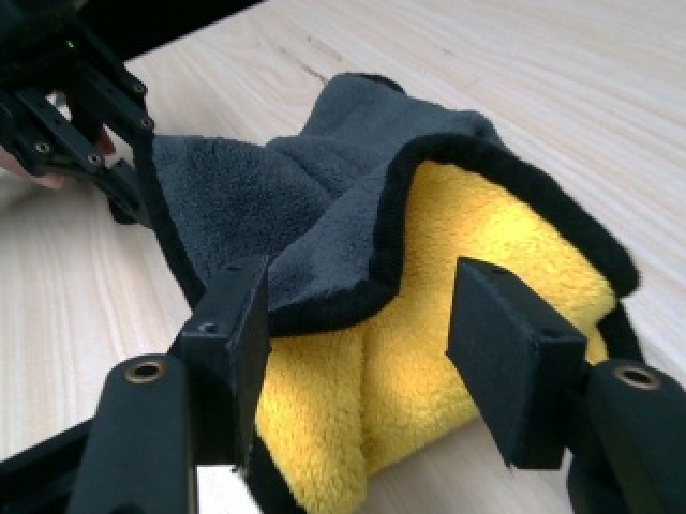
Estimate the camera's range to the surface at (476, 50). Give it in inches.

12.7in.

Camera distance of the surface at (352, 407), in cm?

13.6cm.

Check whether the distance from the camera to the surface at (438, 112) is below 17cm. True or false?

False.

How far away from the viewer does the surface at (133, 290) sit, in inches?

9.2in.

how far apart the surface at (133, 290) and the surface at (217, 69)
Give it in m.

0.230m.

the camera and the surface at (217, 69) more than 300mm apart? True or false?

True.

